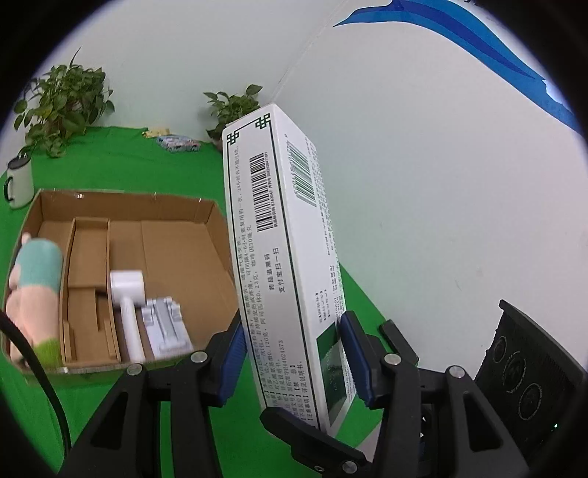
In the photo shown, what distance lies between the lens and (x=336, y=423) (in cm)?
9.5

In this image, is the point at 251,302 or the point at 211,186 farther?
the point at 211,186

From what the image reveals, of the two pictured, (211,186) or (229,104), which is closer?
(211,186)

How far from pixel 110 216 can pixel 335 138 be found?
2.591 ft

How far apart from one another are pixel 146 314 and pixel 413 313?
67.2 centimetres

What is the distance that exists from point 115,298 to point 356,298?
632 millimetres

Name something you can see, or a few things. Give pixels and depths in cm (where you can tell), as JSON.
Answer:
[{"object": "open brown cardboard box", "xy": [176, 235], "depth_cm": 46.2}, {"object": "long white printed carton", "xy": [279, 257], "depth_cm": 9.8}, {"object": "green cloth", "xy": [92, 396]}]

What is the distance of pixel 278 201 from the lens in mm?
99

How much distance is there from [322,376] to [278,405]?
0.095 ft

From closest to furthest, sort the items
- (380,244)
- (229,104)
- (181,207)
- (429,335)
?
1. (181,207)
2. (429,335)
3. (380,244)
4. (229,104)

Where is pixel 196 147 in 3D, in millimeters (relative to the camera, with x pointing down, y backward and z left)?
(-501, -903, 467)

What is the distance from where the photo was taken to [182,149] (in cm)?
82.7

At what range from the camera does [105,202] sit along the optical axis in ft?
1.13

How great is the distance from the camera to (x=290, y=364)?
93 mm

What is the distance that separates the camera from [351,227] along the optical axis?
2.485 feet

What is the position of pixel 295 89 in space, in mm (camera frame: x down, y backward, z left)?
(-843, -929, 2)

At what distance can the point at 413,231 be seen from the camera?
0.60 metres

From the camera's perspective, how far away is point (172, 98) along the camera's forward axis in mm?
797
